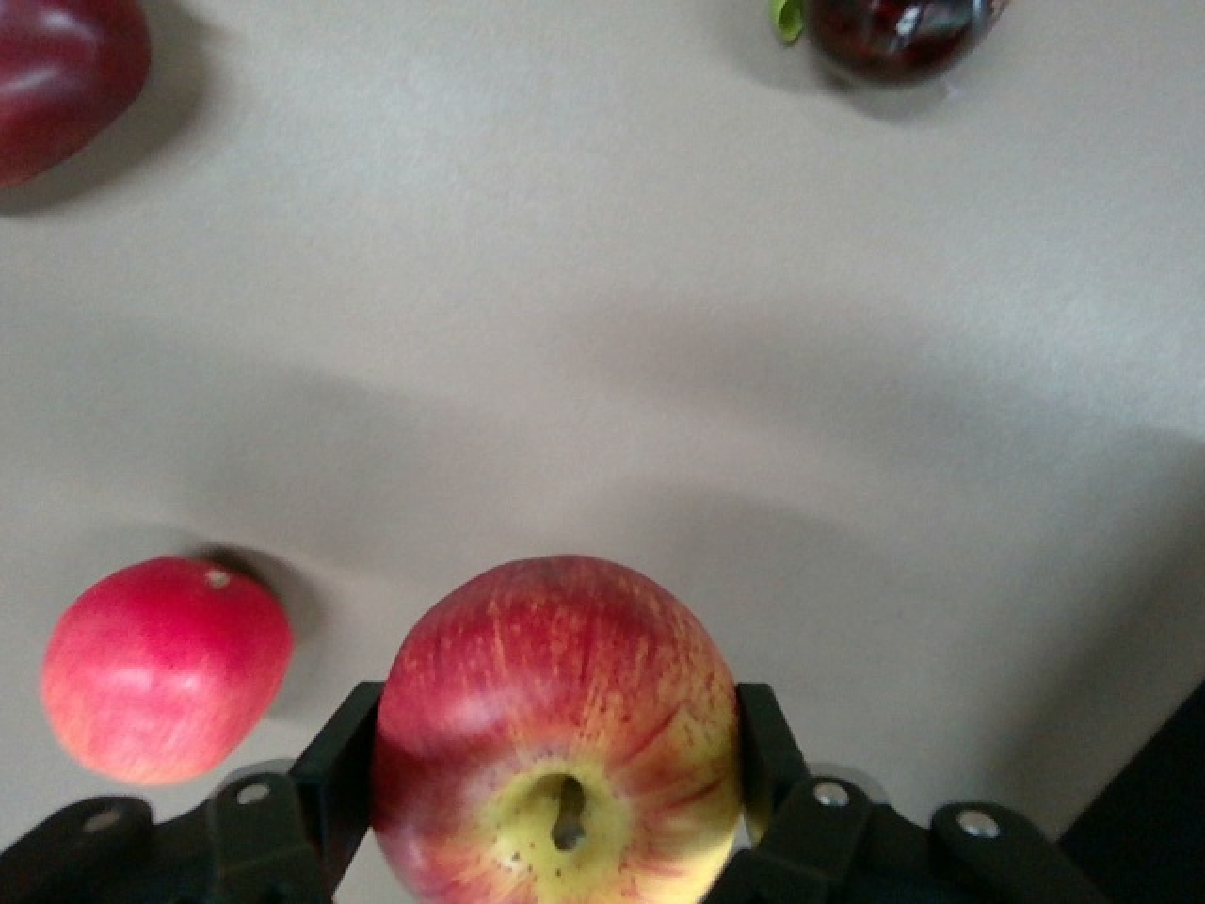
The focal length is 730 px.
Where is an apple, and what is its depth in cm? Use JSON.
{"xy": [558, 748], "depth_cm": 12.2}
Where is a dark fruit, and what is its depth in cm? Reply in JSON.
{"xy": [885, 42], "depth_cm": 19.7}
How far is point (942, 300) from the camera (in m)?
0.26
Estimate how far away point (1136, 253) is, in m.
0.25
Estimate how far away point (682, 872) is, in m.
0.13
